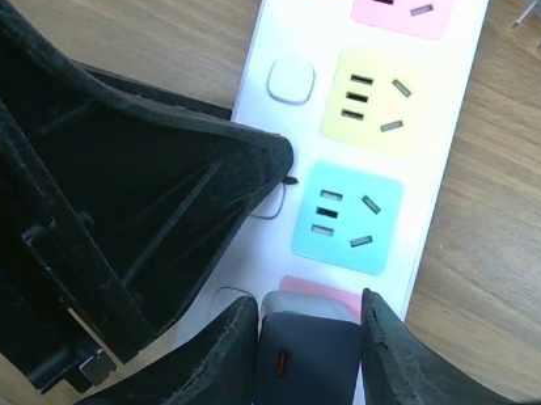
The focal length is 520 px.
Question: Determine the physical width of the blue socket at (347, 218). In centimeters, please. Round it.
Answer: approx. 3cm

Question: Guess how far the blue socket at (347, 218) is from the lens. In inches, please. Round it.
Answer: approx. 7in

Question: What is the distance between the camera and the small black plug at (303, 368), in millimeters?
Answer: approx. 136mm

